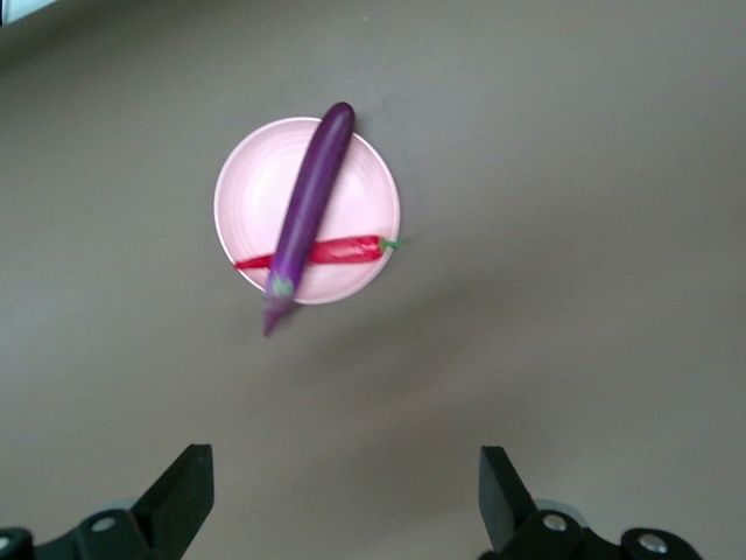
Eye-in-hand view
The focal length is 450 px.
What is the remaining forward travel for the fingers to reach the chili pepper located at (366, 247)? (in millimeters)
The fingertips would draw even with the chili pepper located at (366, 247) after a forward move of 344 millimeters.

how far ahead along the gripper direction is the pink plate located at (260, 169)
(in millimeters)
Only counting the approach direction, the pink plate located at (260, 169) is forward of the fingertip plane by 338 millimeters.

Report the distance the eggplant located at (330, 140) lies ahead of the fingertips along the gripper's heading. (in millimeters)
The fingertips would draw even with the eggplant located at (330, 140) after a forward move of 308 millimeters.

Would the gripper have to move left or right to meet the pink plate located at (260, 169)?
To reach the pink plate located at (260, 169), the hand has to go left.

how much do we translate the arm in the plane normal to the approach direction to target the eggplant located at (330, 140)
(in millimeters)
To line the gripper up with the eggplant located at (330, 140), it should move 37 millimeters left and 182 millimeters up.

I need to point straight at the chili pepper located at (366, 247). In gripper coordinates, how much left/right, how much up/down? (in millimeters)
To line the gripper up with the chili pepper located at (366, 247) in its own frame, it should move 1 millimeter left and 73 millimeters up.

